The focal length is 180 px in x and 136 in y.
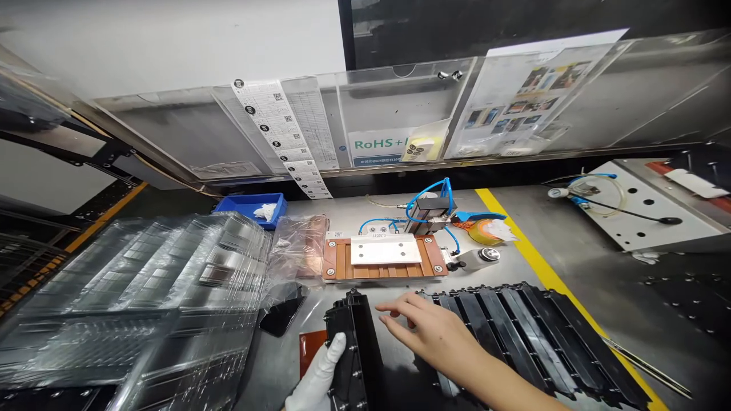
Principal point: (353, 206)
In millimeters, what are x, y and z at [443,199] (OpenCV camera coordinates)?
(211, -21, 422)

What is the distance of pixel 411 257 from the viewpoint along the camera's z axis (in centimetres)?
43.5

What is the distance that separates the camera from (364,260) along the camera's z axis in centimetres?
44.0

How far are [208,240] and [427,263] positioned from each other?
1.875 feet

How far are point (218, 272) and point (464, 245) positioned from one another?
2.213 feet

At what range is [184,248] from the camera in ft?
1.392

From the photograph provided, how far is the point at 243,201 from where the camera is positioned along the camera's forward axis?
75.2cm

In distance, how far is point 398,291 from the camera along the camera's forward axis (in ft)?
1.692

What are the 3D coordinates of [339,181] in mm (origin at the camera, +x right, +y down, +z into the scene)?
(-138, -322, 1760)

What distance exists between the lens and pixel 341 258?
1.560ft

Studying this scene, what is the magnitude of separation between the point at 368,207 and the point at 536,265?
0.547 metres

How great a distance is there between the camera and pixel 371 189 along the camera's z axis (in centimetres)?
187.7

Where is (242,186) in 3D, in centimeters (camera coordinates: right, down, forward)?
(-70.6, -16.9, 115.4)

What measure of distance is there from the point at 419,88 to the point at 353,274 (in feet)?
1.843

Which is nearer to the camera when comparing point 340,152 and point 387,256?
point 387,256

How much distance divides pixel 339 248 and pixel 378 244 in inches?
4.36

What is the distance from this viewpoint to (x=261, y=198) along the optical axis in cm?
71.6

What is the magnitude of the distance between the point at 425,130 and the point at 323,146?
10.42 inches

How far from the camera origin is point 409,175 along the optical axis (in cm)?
178.9
